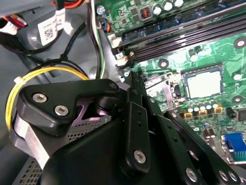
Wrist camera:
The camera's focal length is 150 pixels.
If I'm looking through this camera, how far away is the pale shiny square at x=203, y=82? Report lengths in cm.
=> 17.1 cm
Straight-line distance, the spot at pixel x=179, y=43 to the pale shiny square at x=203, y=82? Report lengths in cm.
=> 5.5 cm
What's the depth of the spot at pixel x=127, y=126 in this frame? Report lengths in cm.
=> 7.8 cm
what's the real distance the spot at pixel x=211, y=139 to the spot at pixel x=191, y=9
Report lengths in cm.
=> 19.0 cm
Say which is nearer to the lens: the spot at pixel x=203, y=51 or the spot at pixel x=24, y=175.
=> the spot at pixel x=24, y=175
